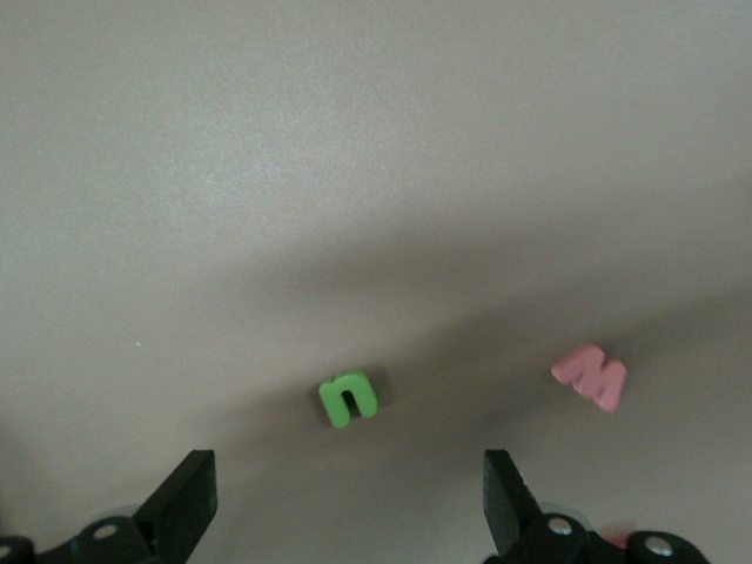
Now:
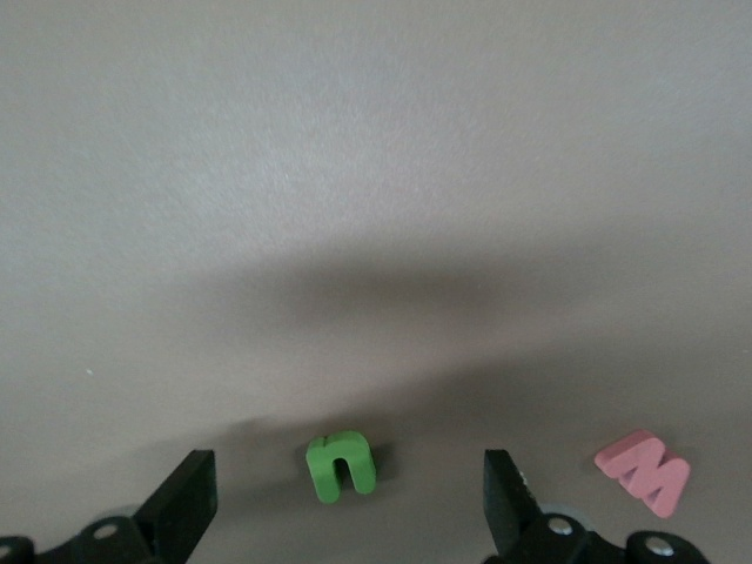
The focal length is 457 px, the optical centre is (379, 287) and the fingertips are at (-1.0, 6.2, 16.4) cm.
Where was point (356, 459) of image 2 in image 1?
[359, 390]
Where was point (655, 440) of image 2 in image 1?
[596, 348]
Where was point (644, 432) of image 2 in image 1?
[588, 344]
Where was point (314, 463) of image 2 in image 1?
[325, 396]
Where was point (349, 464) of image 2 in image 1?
[354, 395]
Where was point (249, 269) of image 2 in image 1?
[256, 248]
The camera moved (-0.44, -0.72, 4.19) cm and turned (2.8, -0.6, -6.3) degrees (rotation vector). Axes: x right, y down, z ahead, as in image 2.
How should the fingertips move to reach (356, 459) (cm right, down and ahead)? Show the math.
In image 1: (359, 390)
Lens distortion: small
Without the rotation = (359, 390) rotated by (-2.8, 0.6, 6.3) degrees = (351, 411)
Disparity in y = 411 − 459 = -48 px
Pixels from centre = 411 − 287 = 124 px
Depth = (focal length × move down − pixels from centre × move ahead) ÷ disparity = (457 × (-0.72) − 124 × 4.19) ÷ (-48) = (-329.04 − 519.56) ÷ (-48) = -848.6 ÷ (-48) = 17.7 cm
Right of the camera = (x − centre x) × depth ÷ focal length = (356 − 379) × 17.7 ÷ 457 = -0.9 cm
Down from the camera = (y − centre y) × depth ÷ focal length = (459 − 287) × 17.7 ÷ 457 = 6.7 cm
Offset = (right, down, depth) − fingertips = (-0.9, 6.7, 17.7) − (-1.0, 6.2, 16.4) = (0.1, 0.5, 1.3) cm
Between the fingers? maybe
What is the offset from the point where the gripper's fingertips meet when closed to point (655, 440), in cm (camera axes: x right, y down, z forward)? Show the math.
In image 1: (596, 348)
Lens distortion: small
Without the rotation = (596, 348) rotated by (-2.8, 0.6, 6.3) degrees = (595, 395)
Disparity in x = 595 − 655 = -60 px
Pixels from centre = 595 − 379 = 216 px
Depth = (focal length × move right − pixels from centre × move ahead) ÷ disparity = (457 × (-0.44) − 216 × 4.19) ÷ (-60) = (-201.08 − 905.04) ÷ (-60) = -1106.12 ÷ (-60) = 18.4 cm
Right of the camera ≈ 11.2 cm
Down from the camera ≈ 6.3 cm
Offset = (right, down, depth) − fingertips = (11.2, 6.3, 18.4) − (-1.0, 6.2, 16.4) = (12.2, 0.1, 2.0) cm
Between the fingers? no
